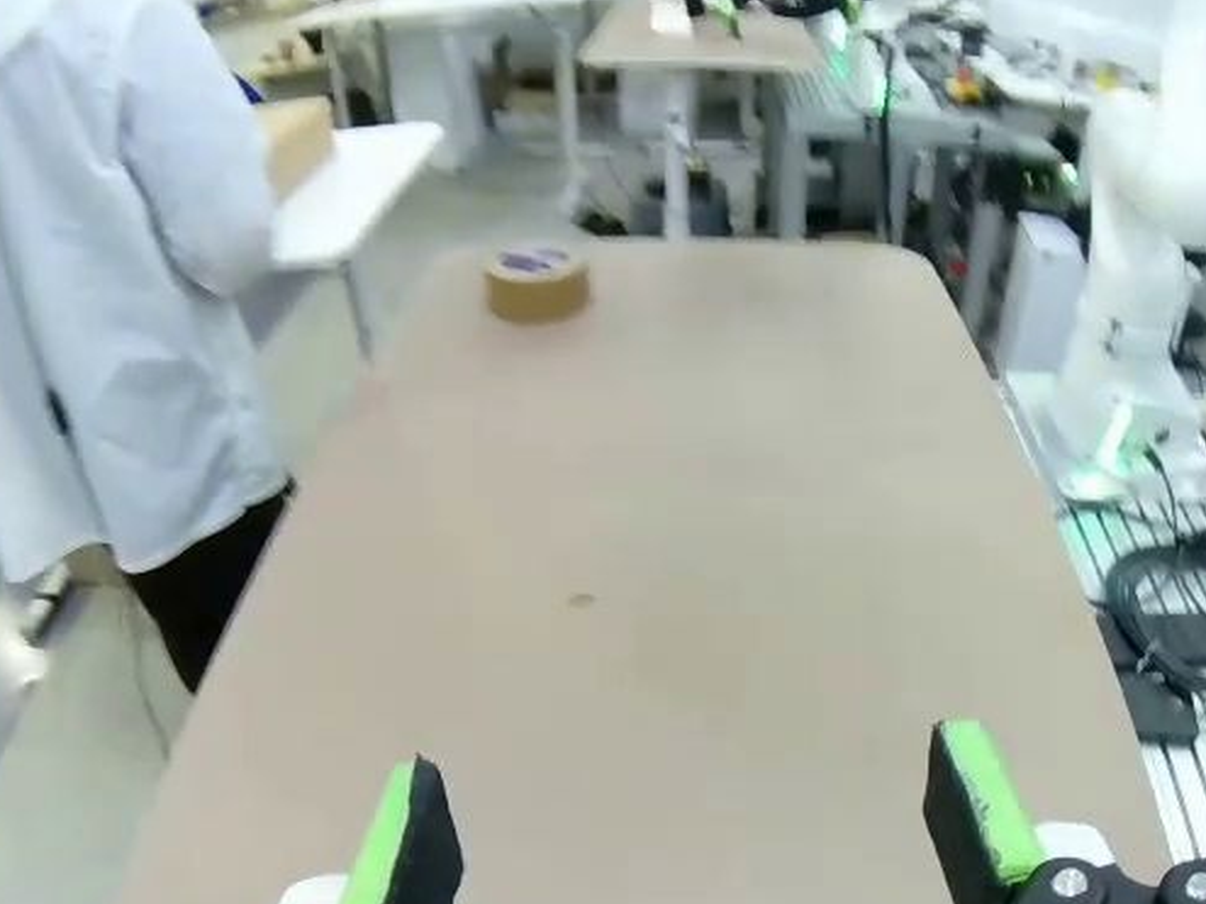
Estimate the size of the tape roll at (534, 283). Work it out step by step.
Real size ≈ 9.9 cm
Opposite edges: (488, 286), (588, 286)
Size in pixels = 588 − 488 = 100 px
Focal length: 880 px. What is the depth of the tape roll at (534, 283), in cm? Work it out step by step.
Distance from the camera = focal length × real size ÷ size in pixels = 880 × 9.9 ÷ 100 = 87.1 cm
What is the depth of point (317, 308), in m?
2.764
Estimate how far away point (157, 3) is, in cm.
56.4
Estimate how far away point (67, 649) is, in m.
1.602
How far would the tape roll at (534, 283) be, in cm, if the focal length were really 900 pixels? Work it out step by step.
Distance from the camera = focal length × real size ÷ size in pixels = 900 × 9.9 ÷ 100 = 89.1 cm
